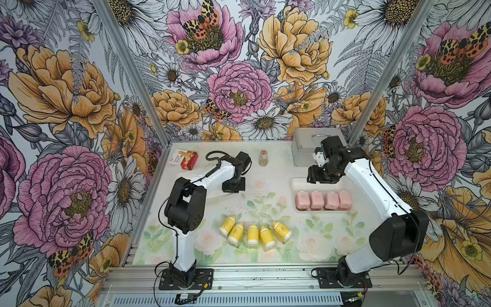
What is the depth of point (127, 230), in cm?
89.4
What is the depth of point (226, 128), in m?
1.200
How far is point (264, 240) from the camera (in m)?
0.783
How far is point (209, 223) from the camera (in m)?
0.894
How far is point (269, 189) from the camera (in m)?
1.026
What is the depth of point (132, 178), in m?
0.926
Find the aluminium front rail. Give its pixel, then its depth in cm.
(134, 279), 93.7 cm
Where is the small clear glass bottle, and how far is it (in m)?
(263, 155), 1.056 m
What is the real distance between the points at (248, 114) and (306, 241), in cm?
72.1
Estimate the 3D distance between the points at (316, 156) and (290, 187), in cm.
30.9
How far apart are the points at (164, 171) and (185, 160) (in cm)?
13.7
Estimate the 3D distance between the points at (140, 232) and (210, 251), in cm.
34.5
